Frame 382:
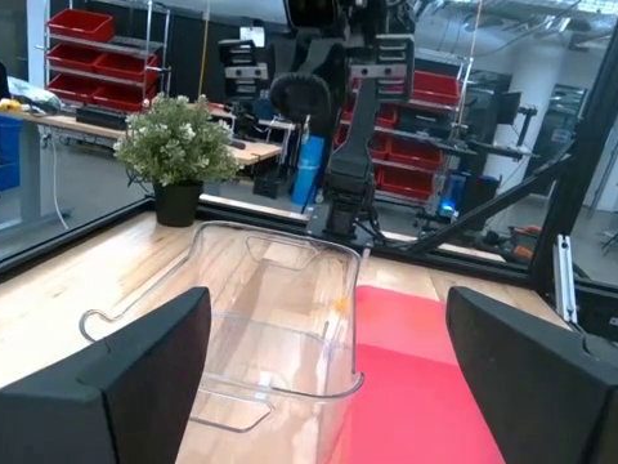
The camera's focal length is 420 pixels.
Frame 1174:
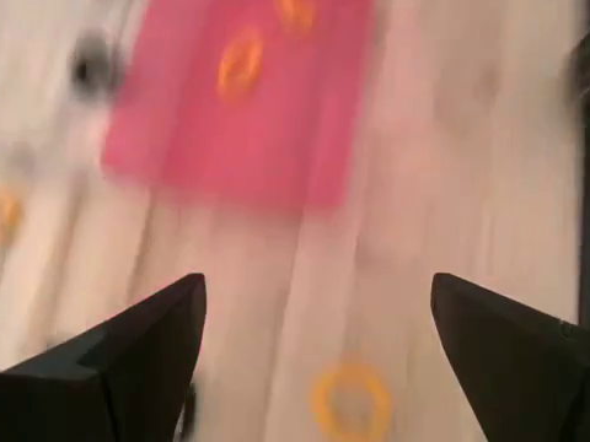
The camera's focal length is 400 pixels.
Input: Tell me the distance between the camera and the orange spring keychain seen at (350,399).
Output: ~28 centimeters
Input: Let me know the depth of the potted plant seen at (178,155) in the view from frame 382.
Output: ~65 centimeters
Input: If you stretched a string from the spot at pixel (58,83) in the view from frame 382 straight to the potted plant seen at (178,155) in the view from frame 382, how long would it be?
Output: ~311 centimeters
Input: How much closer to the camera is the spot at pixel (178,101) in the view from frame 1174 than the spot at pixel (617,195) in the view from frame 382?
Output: 316 centimeters
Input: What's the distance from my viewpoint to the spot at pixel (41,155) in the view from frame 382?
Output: ~272 centimeters
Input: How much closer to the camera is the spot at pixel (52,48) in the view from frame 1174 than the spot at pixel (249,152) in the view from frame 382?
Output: 165 centimeters
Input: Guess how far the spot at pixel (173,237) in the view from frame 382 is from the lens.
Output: ~68 centimeters
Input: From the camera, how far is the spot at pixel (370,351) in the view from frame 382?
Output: ~47 centimeters
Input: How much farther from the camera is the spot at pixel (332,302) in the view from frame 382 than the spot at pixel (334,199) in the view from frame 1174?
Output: 25 centimeters
